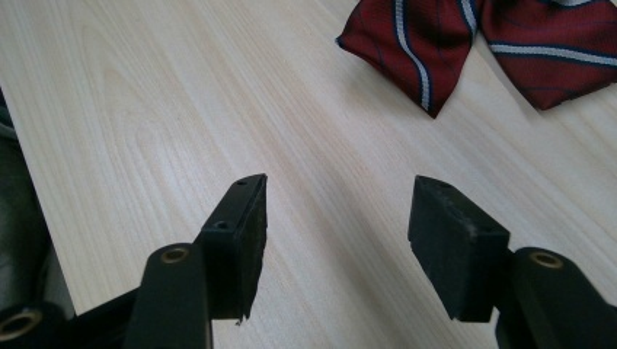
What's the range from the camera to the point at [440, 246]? The point at [440, 246] has a depth from the camera of 8.2 centimetres.
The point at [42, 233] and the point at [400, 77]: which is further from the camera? Ranking the point at [42, 233] and the point at [400, 77] by depth, the farther comes out as the point at [42, 233].
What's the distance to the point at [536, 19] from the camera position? The camera depth at the point at [536, 19] is 15.7 centimetres.
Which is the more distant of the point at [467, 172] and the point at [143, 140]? Between the point at [467, 172] and the point at [143, 140], the one lying at greater depth is the point at [143, 140].
